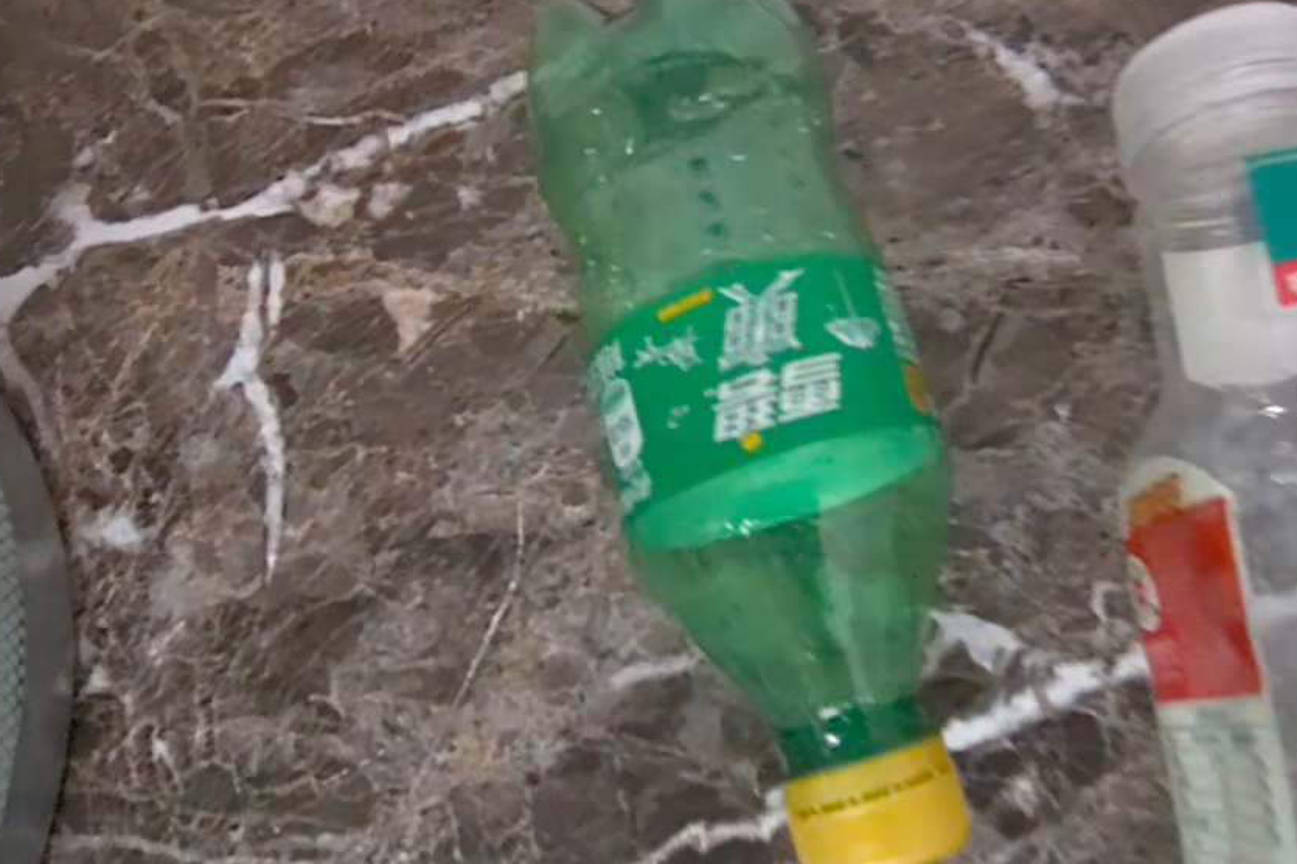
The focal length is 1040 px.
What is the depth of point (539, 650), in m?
0.223
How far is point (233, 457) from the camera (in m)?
0.239
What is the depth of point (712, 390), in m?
0.176
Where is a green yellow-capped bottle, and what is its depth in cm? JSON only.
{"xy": [760, 393], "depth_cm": 17.5}
